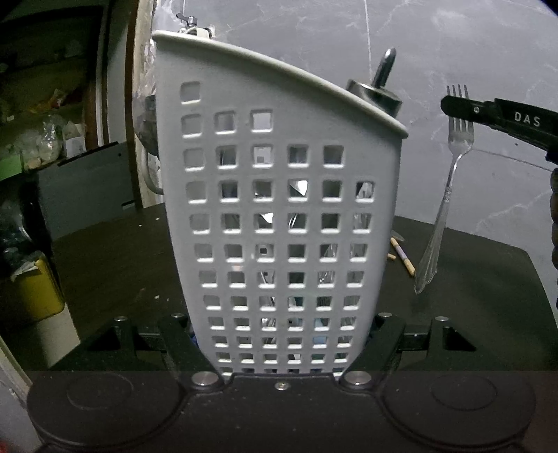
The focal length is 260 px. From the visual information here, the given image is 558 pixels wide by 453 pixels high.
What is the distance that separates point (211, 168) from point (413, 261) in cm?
28.7

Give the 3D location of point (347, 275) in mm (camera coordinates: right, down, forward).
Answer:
(22, 12, 86)

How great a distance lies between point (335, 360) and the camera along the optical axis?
0.10m

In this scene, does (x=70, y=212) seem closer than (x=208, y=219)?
No

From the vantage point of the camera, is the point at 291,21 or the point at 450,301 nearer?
the point at 450,301

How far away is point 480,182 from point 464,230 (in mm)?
92

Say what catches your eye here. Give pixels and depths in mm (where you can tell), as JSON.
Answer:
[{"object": "pencil", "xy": [402, 256], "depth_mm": 288}, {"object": "fork", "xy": [440, 223]}]

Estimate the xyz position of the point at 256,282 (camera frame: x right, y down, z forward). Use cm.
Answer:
(-0.9, 1.4, 8.2)

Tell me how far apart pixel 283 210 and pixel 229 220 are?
16 mm

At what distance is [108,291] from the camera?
0.23 meters

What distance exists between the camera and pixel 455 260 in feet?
0.95

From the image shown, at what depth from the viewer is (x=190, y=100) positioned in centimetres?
6.1

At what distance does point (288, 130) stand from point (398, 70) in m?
0.44

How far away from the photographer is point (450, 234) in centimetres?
37.1

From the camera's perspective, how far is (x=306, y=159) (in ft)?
0.22

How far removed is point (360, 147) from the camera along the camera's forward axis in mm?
65

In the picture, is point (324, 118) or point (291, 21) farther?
point (291, 21)

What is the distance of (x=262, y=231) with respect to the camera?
0.08 m
